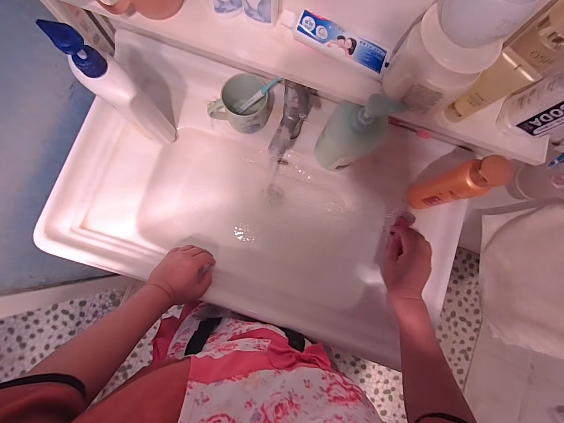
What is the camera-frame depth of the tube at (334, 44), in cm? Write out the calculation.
Opposite edges: (293, 21), (384, 66)
Real span across the view ≈ 13.5 cm
Apparent span = √((384 - 293)² + (66 - 21)²) = 102 px
Focal length ≈ 270 px
Depth = focal length · real span / apparent span = 270 · 13.5 / 102 = 35.7 cm
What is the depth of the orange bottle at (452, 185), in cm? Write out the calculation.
Opposite edges: (407, 204), (510, 162)
Real span across the view ≈ 20.7 cm
Apparent span = √((510 - 407)² + (204 - 162)²) = 111 px
Depth = focal length · real span / apparent span = 270 · 20.7 / 111 = 50.4 cm
